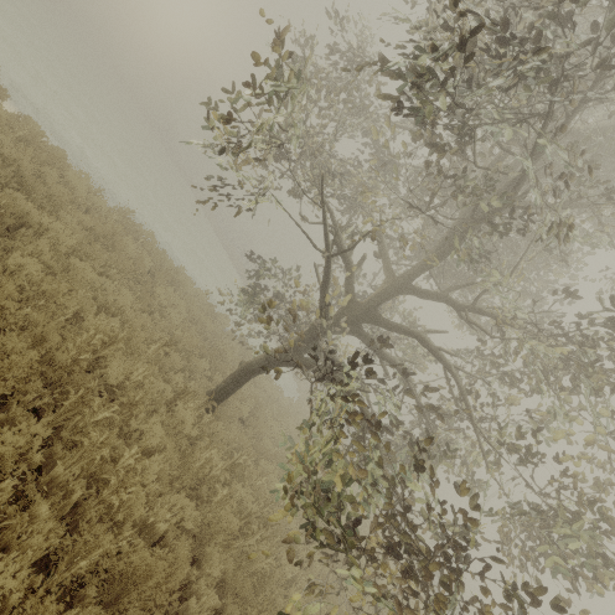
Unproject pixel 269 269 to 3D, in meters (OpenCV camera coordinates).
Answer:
(-1.14, -1.19, 11.94)

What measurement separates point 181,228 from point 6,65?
1402cm

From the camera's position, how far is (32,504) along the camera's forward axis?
13.9 feet

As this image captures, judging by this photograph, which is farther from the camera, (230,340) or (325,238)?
(230,340)

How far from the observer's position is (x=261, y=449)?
32.8 feet

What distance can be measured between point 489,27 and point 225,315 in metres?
14.0

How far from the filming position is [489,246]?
1314 cm

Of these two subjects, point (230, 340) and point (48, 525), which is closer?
point (48, 525)

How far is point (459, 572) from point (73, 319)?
6.53 m

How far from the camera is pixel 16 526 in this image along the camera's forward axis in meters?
3.52

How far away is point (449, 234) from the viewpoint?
28.4ft

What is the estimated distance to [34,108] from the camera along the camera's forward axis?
12.8 meters

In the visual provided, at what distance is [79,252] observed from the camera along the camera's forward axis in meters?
8.02

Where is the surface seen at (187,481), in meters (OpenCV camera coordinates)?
(-1.89, 2.71, 6.58)

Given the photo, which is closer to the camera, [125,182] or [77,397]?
[77,397]

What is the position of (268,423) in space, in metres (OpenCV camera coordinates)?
(-1.15, 3.34, 12.05)

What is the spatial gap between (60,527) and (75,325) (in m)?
3.55

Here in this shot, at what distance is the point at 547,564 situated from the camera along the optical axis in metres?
5.55

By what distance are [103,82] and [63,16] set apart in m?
15.7

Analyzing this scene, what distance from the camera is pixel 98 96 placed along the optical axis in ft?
109

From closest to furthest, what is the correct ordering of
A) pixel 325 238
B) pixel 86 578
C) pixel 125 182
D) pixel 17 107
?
pixel 86 578, pixel 325 238, pixel 17 107, pixel 125 182

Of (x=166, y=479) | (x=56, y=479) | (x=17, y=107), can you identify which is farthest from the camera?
(x=17, y=107)
